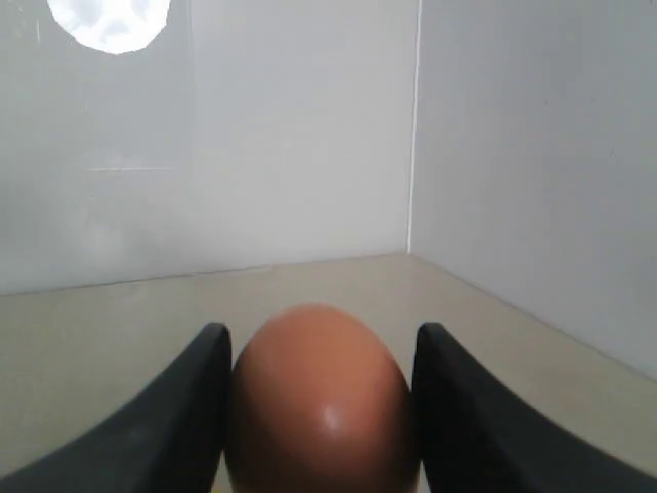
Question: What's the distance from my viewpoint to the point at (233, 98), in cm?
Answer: 63.7 cm

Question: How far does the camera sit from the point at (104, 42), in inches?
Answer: 22.7 in

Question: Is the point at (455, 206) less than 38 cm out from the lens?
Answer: nope

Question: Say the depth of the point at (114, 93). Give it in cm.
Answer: 59.4 cm

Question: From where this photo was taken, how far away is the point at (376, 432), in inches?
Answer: 4.0 in

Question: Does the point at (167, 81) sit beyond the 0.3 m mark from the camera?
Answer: yep

